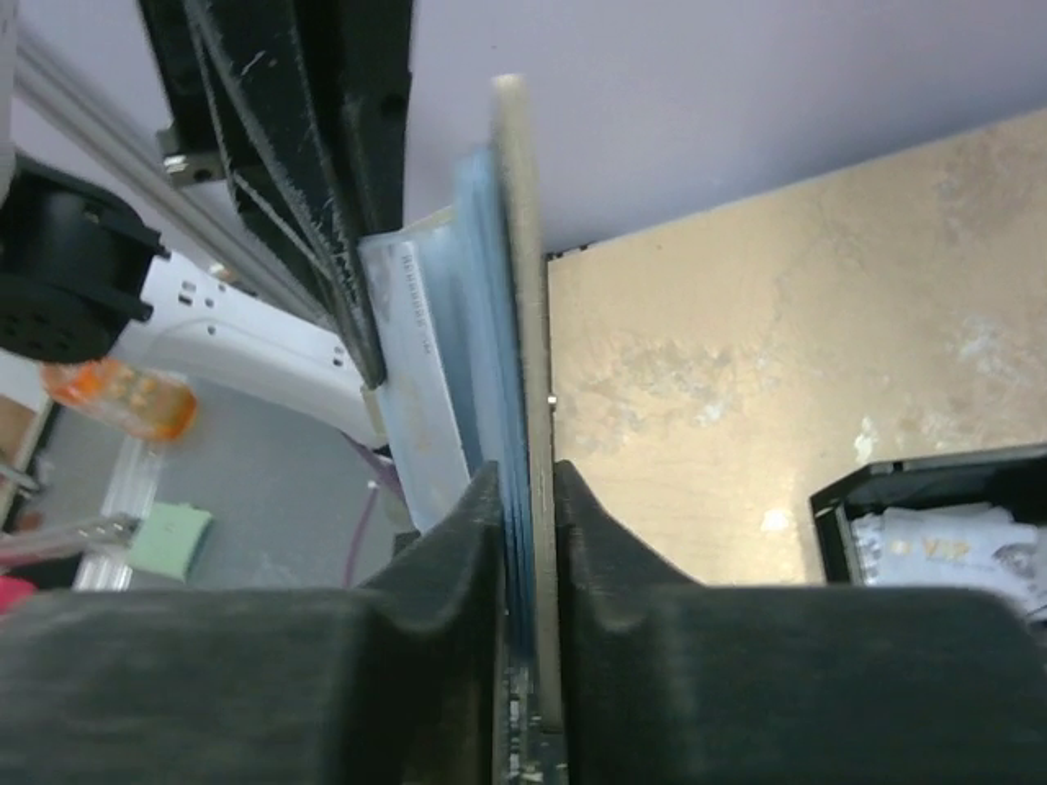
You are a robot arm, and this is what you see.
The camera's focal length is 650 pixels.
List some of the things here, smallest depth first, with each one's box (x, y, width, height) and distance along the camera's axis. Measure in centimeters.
black tray: [810, 445, 237, 139]; 39.7 cm
white plastic packet: [852, 505, 190, 108]; 41.4 cm
green sponge: [126, 504, 87, 77]; 72.8 cm

